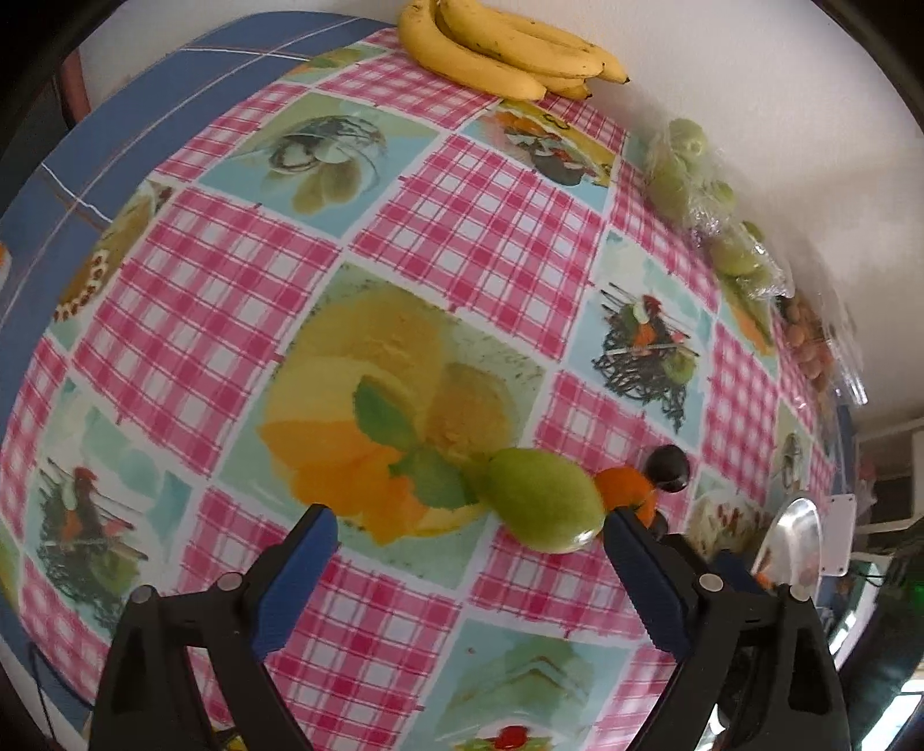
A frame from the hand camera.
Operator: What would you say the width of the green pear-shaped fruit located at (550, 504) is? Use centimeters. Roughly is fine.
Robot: 4 cm
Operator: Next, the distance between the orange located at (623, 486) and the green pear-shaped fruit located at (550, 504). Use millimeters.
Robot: 43 mm
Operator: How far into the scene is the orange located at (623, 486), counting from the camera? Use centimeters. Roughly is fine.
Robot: 14 cm
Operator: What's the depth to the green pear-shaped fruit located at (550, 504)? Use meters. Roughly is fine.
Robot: 0.12 m
